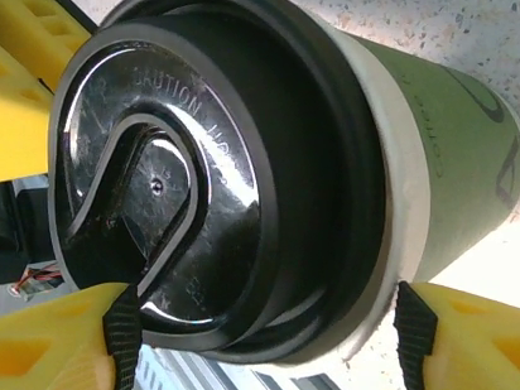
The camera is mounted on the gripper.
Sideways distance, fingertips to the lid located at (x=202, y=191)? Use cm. 1.2 to the left
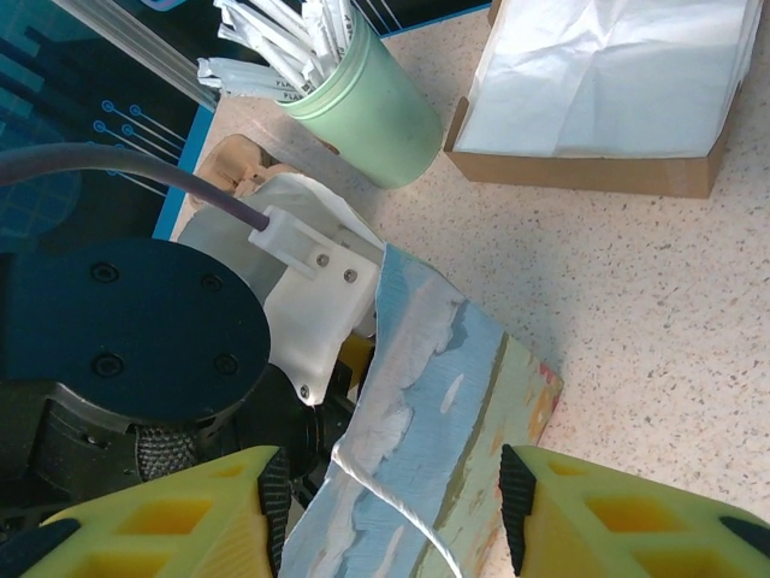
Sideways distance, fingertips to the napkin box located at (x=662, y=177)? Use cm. 19.6 to the right
